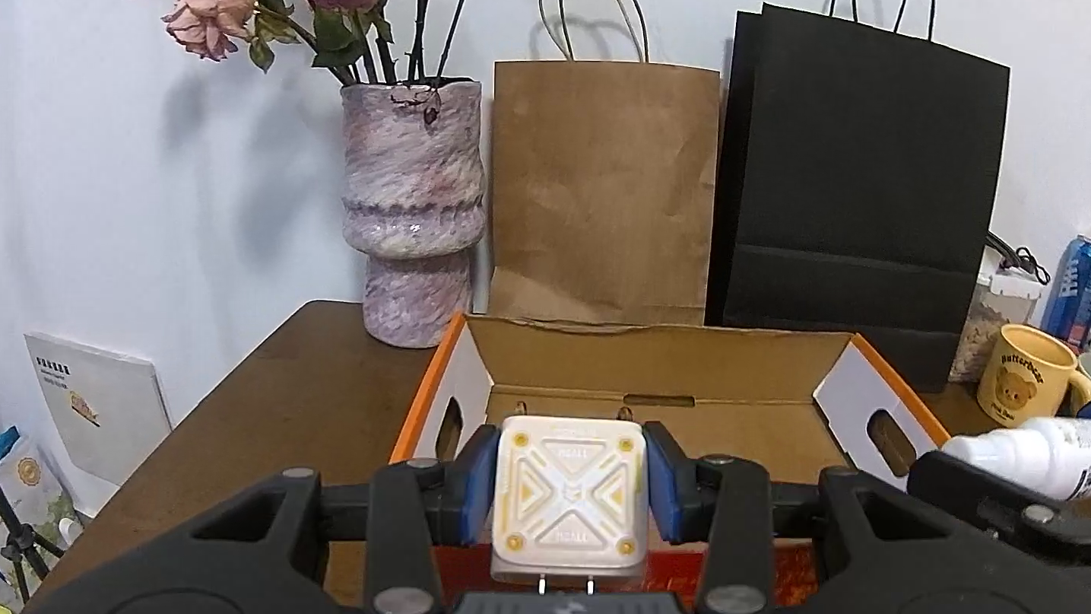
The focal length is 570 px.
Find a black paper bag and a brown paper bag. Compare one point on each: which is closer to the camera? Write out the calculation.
Black paper bag: pixel (860, 157), depth ≈ 43.3 cm
Brown paper bag: pixel (602, 154), depth ≈ 50.3 cm
Compare the depths: 43.3 < 50.3
Answer: black paper bag
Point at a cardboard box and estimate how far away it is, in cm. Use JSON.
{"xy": [796, 401], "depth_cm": 47.4}
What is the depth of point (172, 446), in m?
0.355
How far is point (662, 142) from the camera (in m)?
0.494
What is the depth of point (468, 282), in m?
0.560
